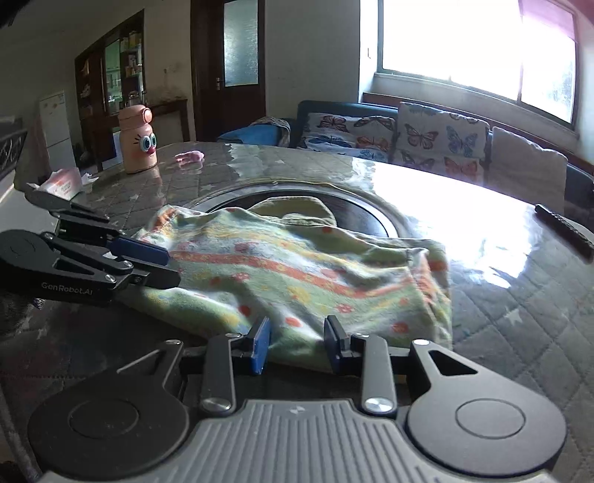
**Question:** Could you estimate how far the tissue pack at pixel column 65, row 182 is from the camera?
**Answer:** 0.399 m.

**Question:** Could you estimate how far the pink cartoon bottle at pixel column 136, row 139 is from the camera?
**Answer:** 0.483 m.

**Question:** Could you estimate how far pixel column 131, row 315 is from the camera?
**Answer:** 0.194 m.

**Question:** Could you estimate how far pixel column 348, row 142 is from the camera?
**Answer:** 1.622 m.

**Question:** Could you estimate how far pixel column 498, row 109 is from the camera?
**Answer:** 1.640 m.

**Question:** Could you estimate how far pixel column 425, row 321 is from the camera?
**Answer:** 0.148 m.

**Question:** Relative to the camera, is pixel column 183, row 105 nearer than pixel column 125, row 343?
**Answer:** No.

